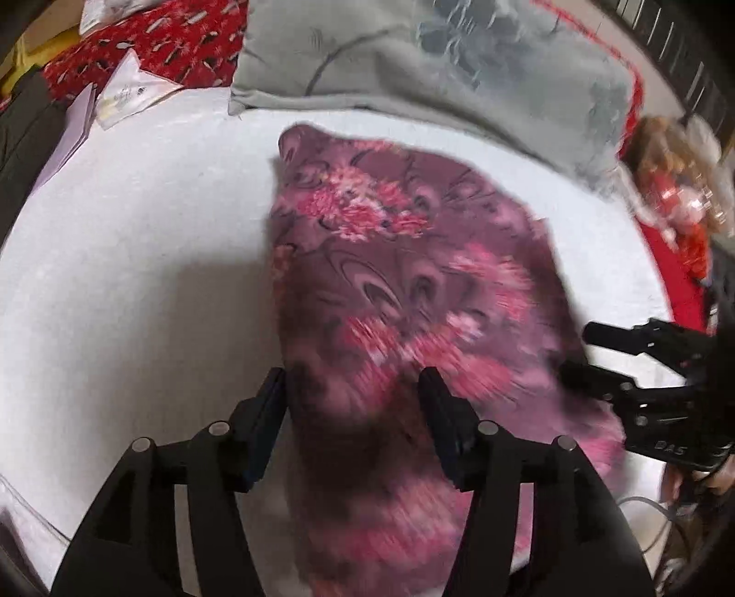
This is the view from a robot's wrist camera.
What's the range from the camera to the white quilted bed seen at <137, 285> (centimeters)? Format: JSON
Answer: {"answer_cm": 15.4}
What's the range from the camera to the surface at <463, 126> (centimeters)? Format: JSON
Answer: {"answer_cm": 29.1}
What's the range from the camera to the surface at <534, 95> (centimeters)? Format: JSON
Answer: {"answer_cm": 24.5}
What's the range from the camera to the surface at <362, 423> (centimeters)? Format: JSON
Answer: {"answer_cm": 10.0}
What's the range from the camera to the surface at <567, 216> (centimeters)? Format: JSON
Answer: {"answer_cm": 25.2}
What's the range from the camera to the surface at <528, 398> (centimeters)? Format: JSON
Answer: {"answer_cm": 12.2}
